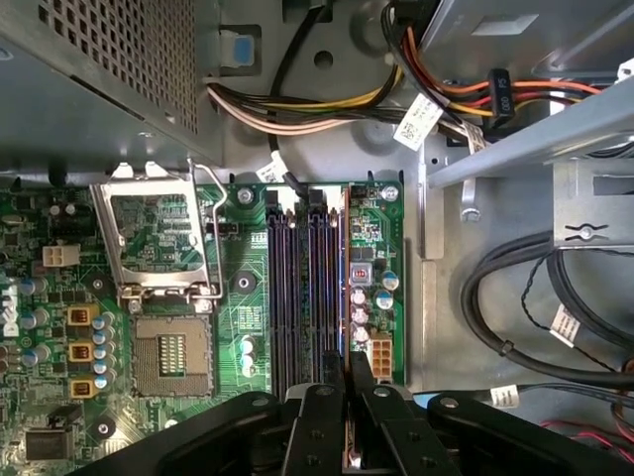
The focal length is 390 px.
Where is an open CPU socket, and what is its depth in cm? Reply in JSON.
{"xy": [168, 357], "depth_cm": 20.0}
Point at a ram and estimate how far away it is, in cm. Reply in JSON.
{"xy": [346, 297], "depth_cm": 19.1}
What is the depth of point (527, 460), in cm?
8.5
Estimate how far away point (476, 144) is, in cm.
16.2
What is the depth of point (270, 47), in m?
0.204
